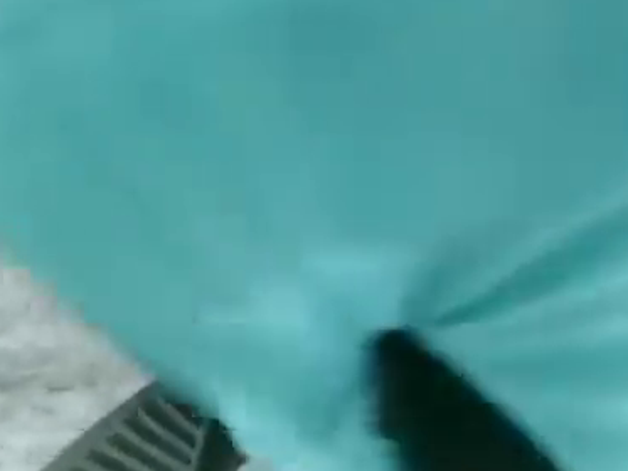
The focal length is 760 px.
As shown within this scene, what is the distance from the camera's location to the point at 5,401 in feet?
0.392

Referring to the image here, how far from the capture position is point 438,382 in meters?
0.112

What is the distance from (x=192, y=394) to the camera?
0.368ft

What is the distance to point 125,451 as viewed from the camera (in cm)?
9.6

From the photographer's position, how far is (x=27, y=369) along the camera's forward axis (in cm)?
11.3

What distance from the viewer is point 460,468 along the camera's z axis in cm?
9.4

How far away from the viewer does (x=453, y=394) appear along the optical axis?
10.9cm

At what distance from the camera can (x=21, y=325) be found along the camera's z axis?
0.346ft
